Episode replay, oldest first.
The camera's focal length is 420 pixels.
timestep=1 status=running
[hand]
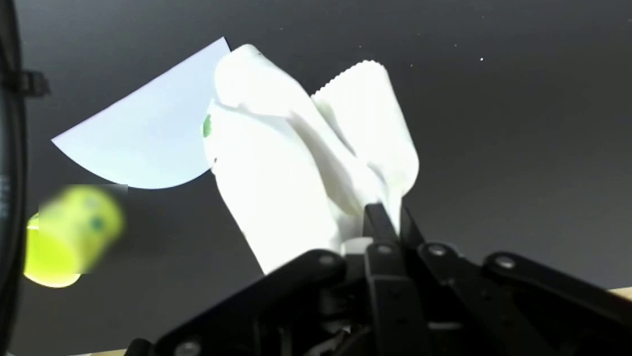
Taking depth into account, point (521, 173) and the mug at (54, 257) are 551 millimetres apart.
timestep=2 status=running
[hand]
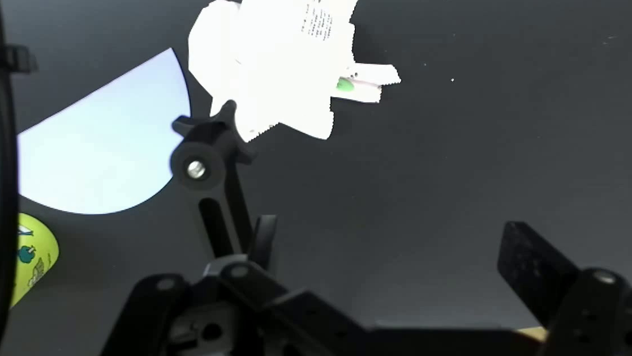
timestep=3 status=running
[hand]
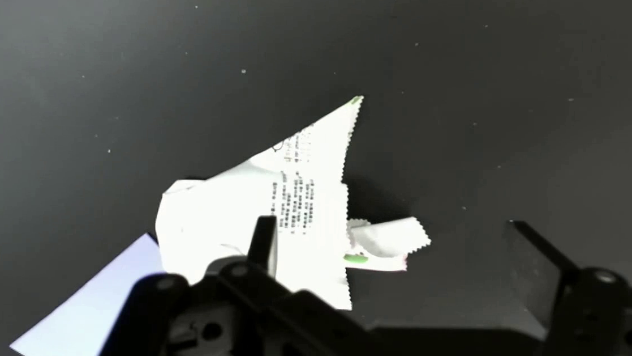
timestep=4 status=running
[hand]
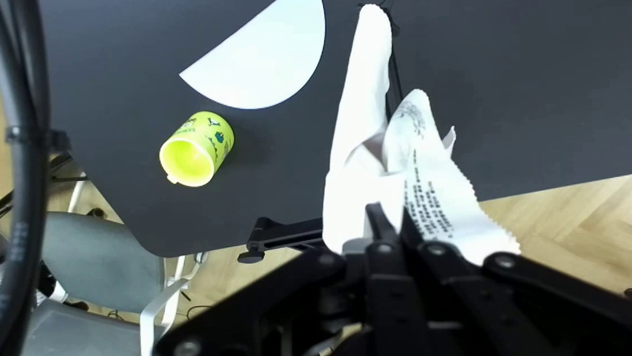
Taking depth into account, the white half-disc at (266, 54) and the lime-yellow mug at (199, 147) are 170 millimetres apart.
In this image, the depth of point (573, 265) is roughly 1675 millimetres.
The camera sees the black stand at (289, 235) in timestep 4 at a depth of 550 millimetres.
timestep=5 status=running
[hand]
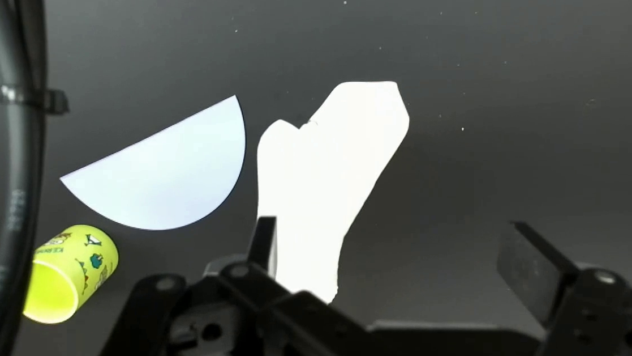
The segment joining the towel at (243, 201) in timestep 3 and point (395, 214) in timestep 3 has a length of 102 millimetres.
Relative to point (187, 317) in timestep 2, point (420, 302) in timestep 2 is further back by 403 millimetres.
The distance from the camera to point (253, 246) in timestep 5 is 131 millimetres.
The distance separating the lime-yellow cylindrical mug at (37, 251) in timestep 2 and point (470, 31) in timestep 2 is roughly 500 millimetres.
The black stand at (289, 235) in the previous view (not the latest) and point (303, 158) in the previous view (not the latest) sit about 189 millimetres from each other.
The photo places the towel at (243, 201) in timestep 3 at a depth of 276 millimetres.
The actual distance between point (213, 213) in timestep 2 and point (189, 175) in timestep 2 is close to 23 millimetres.
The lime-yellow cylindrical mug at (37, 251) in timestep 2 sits 455 millimetres from the camera.
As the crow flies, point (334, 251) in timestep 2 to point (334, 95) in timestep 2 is 183 millimetres.
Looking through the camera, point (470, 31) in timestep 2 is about 374 millimetres away.
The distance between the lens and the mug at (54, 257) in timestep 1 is 486 millimetres.
